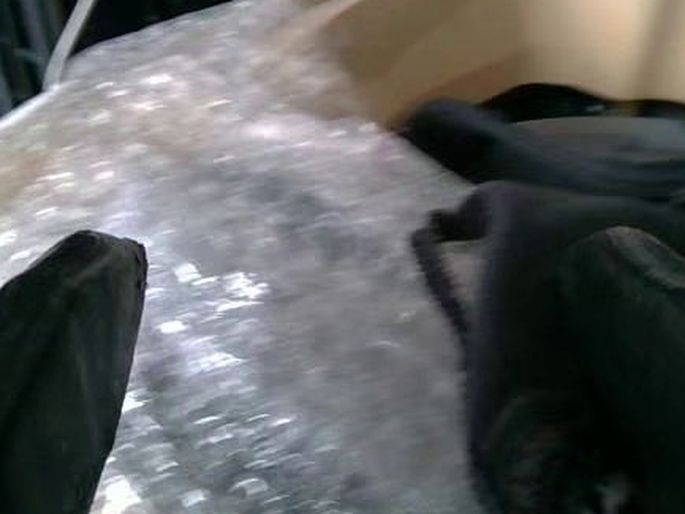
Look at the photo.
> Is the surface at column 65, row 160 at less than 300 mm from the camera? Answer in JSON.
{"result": true}
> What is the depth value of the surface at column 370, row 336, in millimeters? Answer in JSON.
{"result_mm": 112}
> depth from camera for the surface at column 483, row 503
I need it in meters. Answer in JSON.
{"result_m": 0.093}
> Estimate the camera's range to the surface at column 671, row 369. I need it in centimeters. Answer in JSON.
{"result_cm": 7.6}
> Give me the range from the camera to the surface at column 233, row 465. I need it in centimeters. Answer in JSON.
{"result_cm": 10.9}
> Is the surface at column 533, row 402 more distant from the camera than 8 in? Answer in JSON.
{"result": false}
